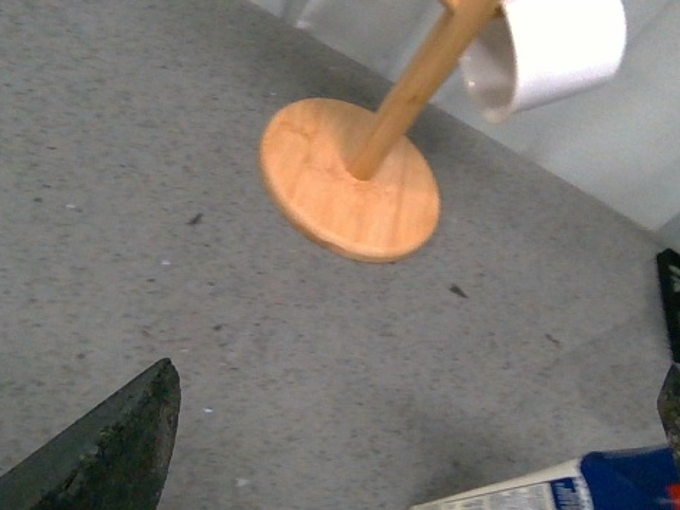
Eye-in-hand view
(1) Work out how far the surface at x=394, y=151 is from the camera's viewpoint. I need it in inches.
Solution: roughly 16.3 inches
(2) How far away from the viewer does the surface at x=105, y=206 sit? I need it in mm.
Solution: roughly 300 millimeters
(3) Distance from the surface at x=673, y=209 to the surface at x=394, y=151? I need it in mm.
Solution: roughly 301 millimeters
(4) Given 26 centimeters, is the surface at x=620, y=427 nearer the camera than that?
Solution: no
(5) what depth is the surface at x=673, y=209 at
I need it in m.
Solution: roughly 0.530 meters
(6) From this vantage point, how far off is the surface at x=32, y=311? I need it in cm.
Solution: roughly 25.4 centimeters
